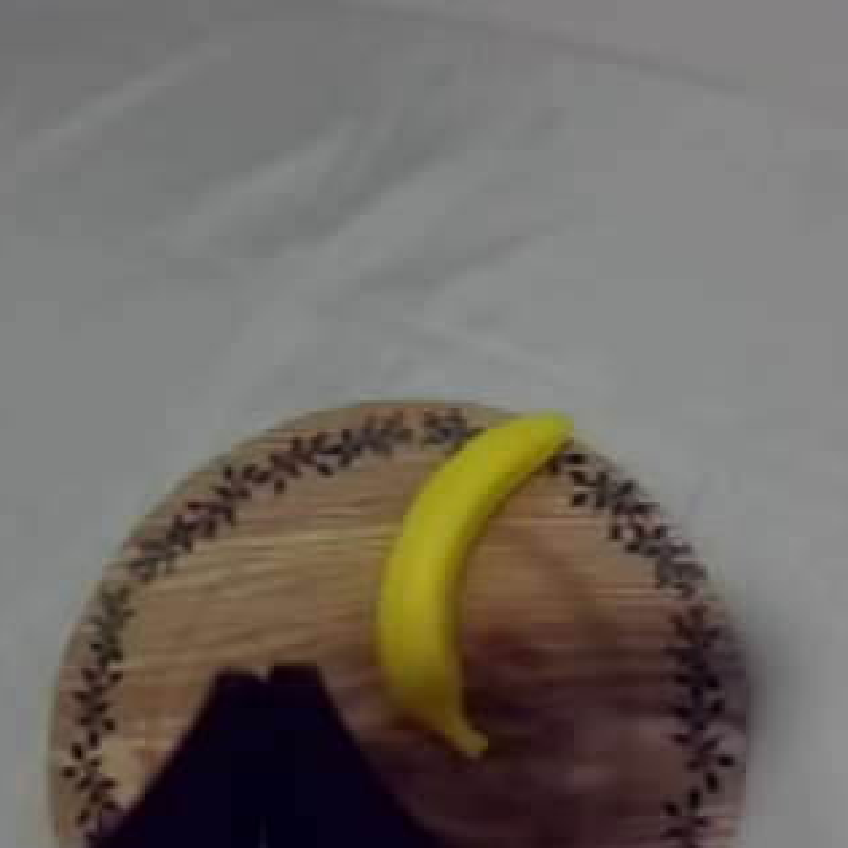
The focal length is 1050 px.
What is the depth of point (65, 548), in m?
0.518
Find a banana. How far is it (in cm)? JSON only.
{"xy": [503, 457], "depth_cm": 43.0}
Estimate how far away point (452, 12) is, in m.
0.589
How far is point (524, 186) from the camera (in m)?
0.526
